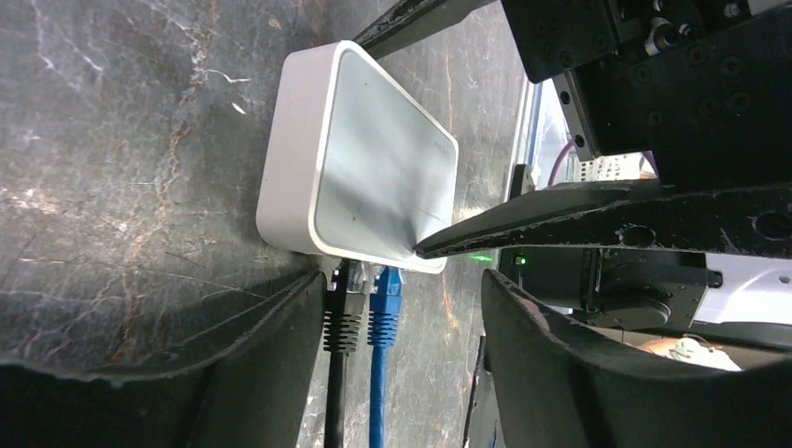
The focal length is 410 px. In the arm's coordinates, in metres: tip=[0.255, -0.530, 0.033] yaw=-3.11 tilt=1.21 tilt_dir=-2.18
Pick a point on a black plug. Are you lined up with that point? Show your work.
Black plug: at (342, 314)
Going straight down, the gripper lands at: (365, 272)
Gap right in the picture: about -0.017 m
Gap up in the picture: about -0.011 m
Picture right, in the arm's axes = (cos(yaw), sin(yaw)) = (cos(-3.11), sin(-3.11)) = (-1.000, -0.032)
Picture up, in the arm's axes = (-sin(yaw), cos(yaw)) = (0.032, -1.000)
Move = gap right * picture right + gap up * picture up = -0.017 * (-1.000, -0.032) + (-0.011) * (0.032, -1.000) = (0.017, 0.012) m
Target = tip + move = (0.255, -0.530) + (0.017, 0.012) = (0.272, -0.518) m
Length of the move = sqrt(0.017^2 + 0.012^2) = 0.021 m
Lined up (within 0.02 m)? 0.021 >= 0.02, so no
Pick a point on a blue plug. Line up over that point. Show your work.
Blue plug: at (385, 302)
Going straight down, the gripper lands at: (365, 272)
Gap right in the picture: about 0.003 m
Gap up in the picture: about -0.011 m
Picture right, in the arm's axes = (cos(yaw), sin(yaw)) = (cos(-3.11), sin(-3.11)) = (-1.000, -0.032)
Picture up, in the arm's axes = (-sin(yaw), cos(yaw)) = (0.032, -1.000)
Move = gap right * picture right + gap up * picture up = 0.003 * (-1.000, -0.032) + (-0.011) * (0.032, -1.000) = (-0.003, 0.011) m
Target = tip + move = (0.255, -0.530) + (-0.003, 0.011) = (0.252, -0.519) m
Length of the move = sqrt((-0.003)^2 + 0.011^2) = 0.011 m
Already lined up (within 0.02 m)? 0.011 < 0.02, so yes
